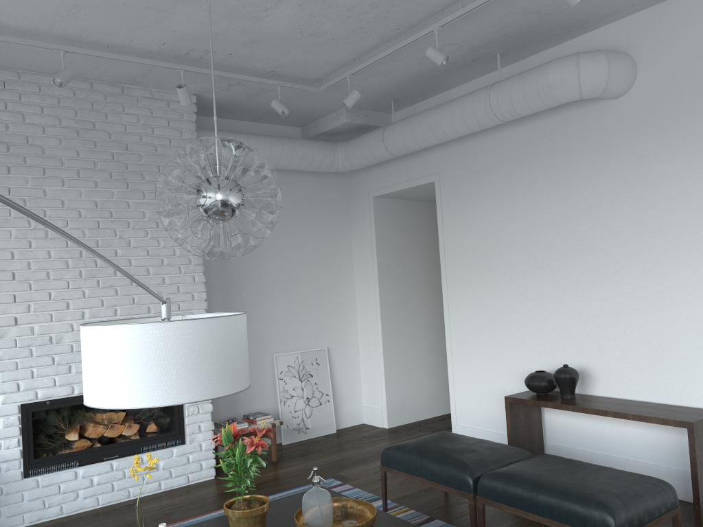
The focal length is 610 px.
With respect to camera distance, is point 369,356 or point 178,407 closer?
point 178,407

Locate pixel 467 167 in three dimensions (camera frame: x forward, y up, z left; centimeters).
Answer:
(535, 84, -102)

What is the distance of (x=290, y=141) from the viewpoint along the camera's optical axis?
5.83 m

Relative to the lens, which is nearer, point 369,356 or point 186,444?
point 186,444

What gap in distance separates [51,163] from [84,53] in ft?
3.03

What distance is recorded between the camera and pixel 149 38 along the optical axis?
13.1 feet

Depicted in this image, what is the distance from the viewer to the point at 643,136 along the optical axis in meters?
4.07

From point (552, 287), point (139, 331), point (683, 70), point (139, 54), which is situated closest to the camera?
point (139, 331)

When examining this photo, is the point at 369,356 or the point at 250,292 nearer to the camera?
the point at 250,292

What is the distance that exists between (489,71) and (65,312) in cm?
383

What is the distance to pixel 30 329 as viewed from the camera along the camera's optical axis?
4.31m

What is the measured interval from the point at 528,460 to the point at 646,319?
1372 millimetres

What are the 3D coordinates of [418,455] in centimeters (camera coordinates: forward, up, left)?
(378, -119, -42)

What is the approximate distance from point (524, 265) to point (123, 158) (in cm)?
329

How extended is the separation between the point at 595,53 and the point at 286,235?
3.38 m

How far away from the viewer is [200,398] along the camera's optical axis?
1.48 m

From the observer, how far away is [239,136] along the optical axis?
551 cm

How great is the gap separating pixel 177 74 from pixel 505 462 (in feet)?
11.9

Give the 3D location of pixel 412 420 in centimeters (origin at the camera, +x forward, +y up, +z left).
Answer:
(657, -169, -66)

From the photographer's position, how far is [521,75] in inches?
172

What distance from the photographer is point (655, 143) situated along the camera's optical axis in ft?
13.1

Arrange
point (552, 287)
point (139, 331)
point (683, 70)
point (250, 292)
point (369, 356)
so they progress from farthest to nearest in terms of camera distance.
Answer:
point (369, 356) > point (250, 292) > point (552, 287) > point (683, 70) > point (139, 331)

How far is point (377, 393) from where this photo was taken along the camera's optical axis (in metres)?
6.49
